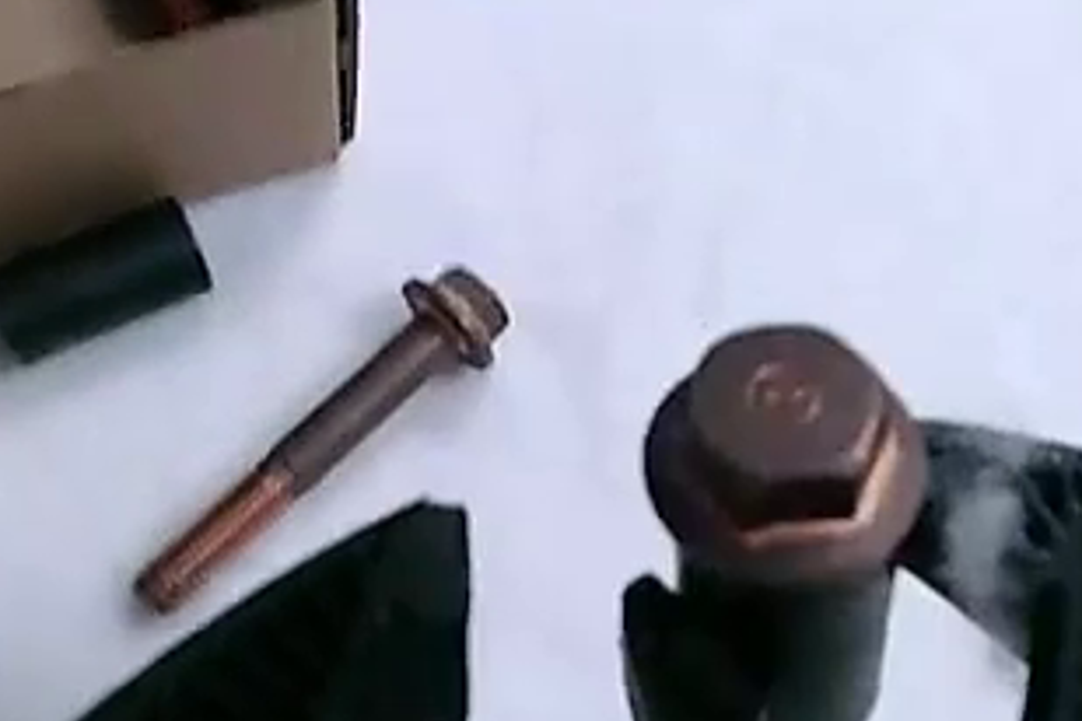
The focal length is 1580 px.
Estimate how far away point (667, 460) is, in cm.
12.0
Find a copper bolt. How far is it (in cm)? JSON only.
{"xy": [456, 320], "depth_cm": 26.2}
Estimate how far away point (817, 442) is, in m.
0.114
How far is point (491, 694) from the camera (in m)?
0.249
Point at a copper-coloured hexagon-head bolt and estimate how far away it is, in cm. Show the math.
Location: (782, 449)
Opposite edges: (686, 597), (923, 460)
Size in the image = √((923 − 686)² + (597 − 460)²) = 274 px
Actual size ≈ 2.1 cm
Distance from the camera = focal length × actual size ÷ size in the image = 1580 × 2.1 ÷ 274 = 12.1 cm
